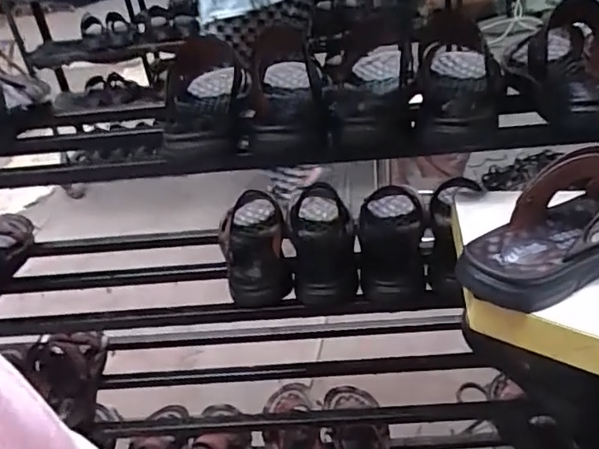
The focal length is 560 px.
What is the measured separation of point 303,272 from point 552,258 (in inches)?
15.52

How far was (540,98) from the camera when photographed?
684 mm

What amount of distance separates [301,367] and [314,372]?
2.5cm

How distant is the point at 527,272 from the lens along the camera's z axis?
0.463m

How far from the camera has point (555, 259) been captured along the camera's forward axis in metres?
0.469

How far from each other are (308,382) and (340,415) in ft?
0.975

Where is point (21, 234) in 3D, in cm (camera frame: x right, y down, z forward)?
(-46.3, 1.7, 96.5)

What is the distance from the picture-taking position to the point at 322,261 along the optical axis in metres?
0.811

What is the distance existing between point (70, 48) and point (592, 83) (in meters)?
1.807

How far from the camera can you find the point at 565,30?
0.734m

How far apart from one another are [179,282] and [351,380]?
18.05 inches

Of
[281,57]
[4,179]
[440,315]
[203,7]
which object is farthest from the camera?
[203,7]

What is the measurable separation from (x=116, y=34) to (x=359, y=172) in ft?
3.491

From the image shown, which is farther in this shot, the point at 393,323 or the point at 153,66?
the point at 153,66

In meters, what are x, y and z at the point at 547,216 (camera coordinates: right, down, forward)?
(0.240, -0.008, 0.530)

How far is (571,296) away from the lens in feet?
1.544

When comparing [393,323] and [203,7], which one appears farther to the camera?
[203,7]

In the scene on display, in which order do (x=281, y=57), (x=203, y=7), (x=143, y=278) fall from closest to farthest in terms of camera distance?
(x=281, y=57) → (x=143, y=278) → (x=203, y=7)

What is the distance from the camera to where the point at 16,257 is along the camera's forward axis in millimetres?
935

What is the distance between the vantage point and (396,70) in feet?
2.662

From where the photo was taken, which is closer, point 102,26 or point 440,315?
point 440,315

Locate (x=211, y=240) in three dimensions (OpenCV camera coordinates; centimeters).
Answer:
(-14.5, 2.7, 93.9)

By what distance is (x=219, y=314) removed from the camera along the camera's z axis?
2.519ft
